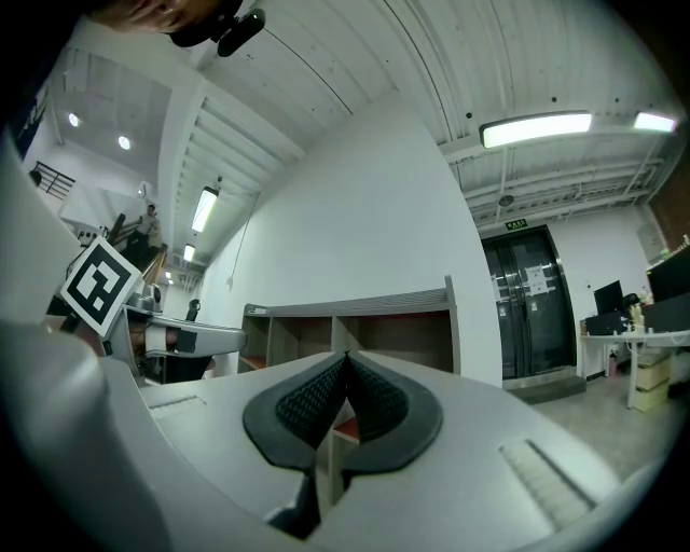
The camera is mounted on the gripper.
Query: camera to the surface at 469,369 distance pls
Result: Close to 27.3 centimetres.
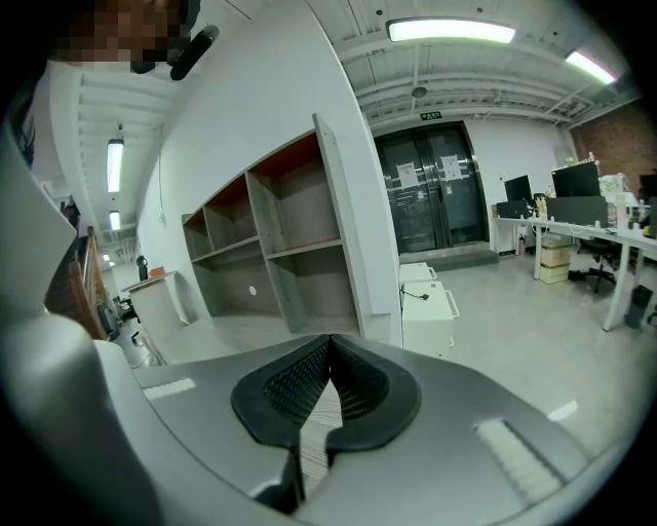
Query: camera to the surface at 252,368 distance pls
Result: Close to 6.2 centimetres.
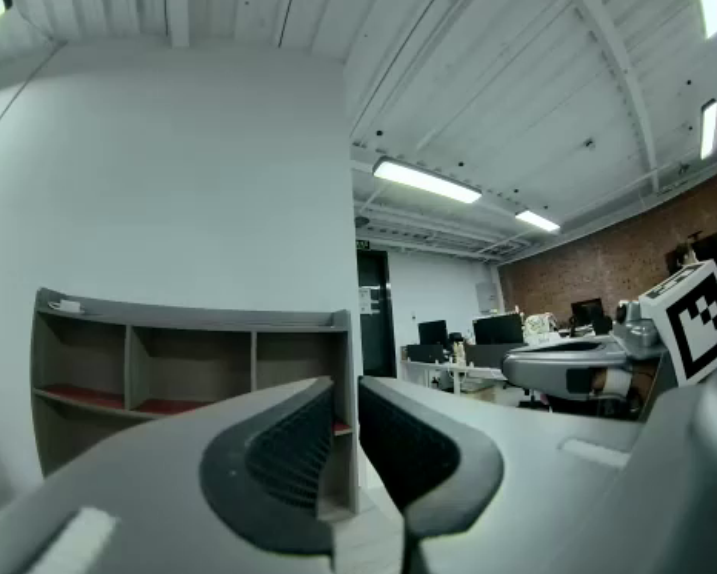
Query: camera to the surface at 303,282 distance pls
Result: Close to 73.1 centimetres.
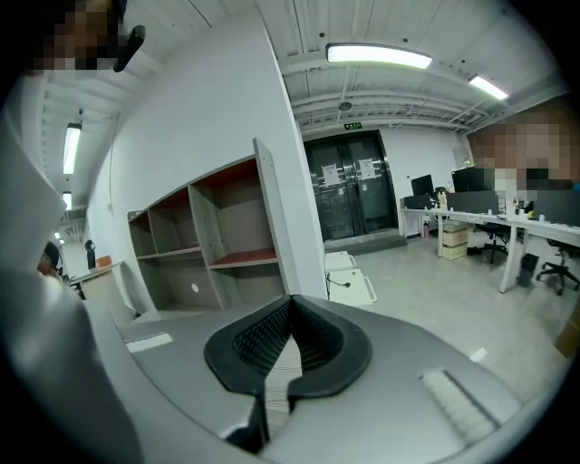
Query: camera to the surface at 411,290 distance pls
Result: Close to 121.8 centimetres.
